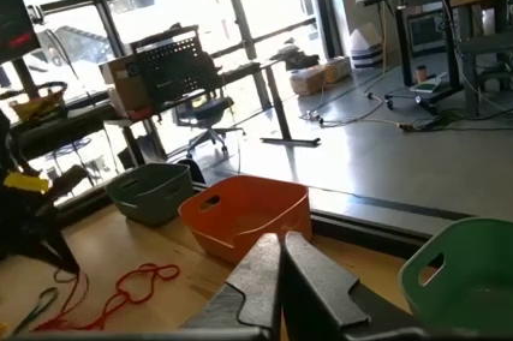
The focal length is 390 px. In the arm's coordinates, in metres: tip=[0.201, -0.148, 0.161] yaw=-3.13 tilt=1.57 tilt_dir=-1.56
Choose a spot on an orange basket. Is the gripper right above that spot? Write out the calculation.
Orange basket: at (246, 207)
Where the gripper would land: below the image
Error right in the image ≈ -0.055 m
Error up in the image ≈ 0.377 m
Image right, in the arm's axes = (cos(yaw), sin(yaw)) = (cos(-3.13), sin(-3.13)) = (-1.000, -0.012)
Image up, in the arm's axes = (-sin(yaw), cos(yaw)) = (0.012, -1.000)
Move = error right × image right + error up × image up = -0.055 × (-1.000, -0.012) + 0.377 × (0.012, -1.000) = (0.060, -0.376) m
New position = tip + move = (0.201, -0.148) + (0.060, -0.376) = (0.261, -0.524) m
Distance to move = √(0.060² + (-0.376)²) = 0.381 m
Lined up (within 0.02 m)? 0.381 ≥ 0.02, so no
